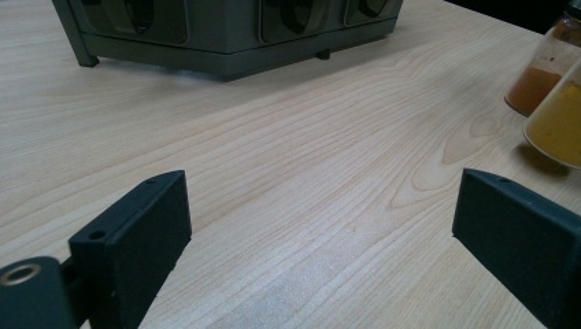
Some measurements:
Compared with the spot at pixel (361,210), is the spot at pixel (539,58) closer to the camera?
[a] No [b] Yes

[a]

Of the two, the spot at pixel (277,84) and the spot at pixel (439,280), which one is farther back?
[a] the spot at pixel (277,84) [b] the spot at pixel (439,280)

[a]

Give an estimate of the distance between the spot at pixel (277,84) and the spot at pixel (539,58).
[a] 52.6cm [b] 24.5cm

[b]

